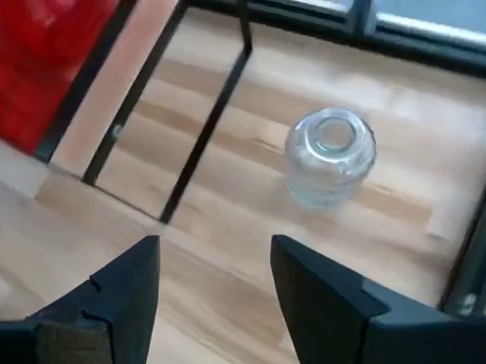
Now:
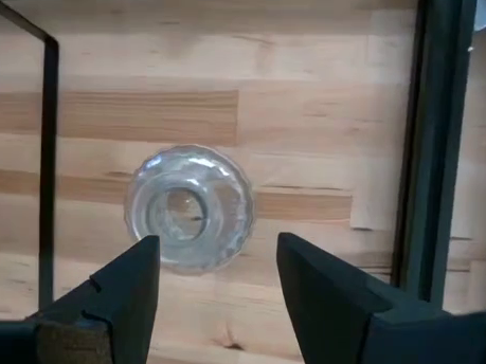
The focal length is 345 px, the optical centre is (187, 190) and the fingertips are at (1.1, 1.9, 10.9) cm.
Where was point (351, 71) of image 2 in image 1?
[457, 126]
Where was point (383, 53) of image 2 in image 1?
[484, 123]
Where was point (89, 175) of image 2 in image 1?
[240, 136]
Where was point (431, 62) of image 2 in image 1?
out of view
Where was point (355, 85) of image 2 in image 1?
[457, 136]
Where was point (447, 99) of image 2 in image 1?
out of view
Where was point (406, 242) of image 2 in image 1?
[468, 253]
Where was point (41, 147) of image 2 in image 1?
[213, 108]
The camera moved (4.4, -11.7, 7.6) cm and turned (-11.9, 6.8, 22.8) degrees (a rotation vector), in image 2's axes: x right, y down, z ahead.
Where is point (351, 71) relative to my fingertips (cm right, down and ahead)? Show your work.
Match in image 1: (457, 126)
Lens distortion: small
Without the rotation = (457, 126) rotated by (11.9, -6.8, -22.8) degrees = (359, -38)
Disparity in y = -38 - 71 = -109 px
Pixels from centre = -38 - 190 = -228 px
Depth = (focal length * move down - pixels from centre * move ahead) / disparity = (345 * (-11.7) - (-228) * 7.6) / (-109) = (-4036.5 - (-1732.8)) / (-109) = -2303.7 / (-109) = 21.1 cm
Right of the camera = (x - centre x) * depth / focal length = (351 - 187) * 21.1 / 345 = 10.0 cm
Down from the camera = (y - centre y) * depth / focal length = (71 - 190) * 21.1 / 345 = -7.3 cm
From the fingertips = (right, down, depth) - fingertips = (10.0, -7.3, 21.1) - (1.1, 1.9, 10.9) = (8.9, -9.2, 10.2) cm
Between the fingers? no
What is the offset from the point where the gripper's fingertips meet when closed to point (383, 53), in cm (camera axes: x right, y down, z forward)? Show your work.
Match in image 1: (484, 123)
Lens distortion: small
Without the rotation = (484, 123) rotated by (11.9, -6.8, -22.8) degrees = (382, -51)
Disparity in y = -51 - 53 = -104 px
Pixels from centre = -51 - 190 = -241 px
Depth = (focal length * move down - pixels from centre * move ahead) / disparity = (345 * (-11.7) - (-241) * 7.6) / (-104) = (-4036.5 - (-1831.6)) / (-104) = -2204.9 / (-104) = 21.2 cm
Right of the camera ≈ 12.2 cm
Down from the camera ≈ -8.5 cm
From the fingertips = (right, down, depth) - fingertips = (12.2, -8.5, 21.2) - (1.1, 1.9, 10.9) = (11.1, -10.4, 10.3) cm
Between the fingers? no
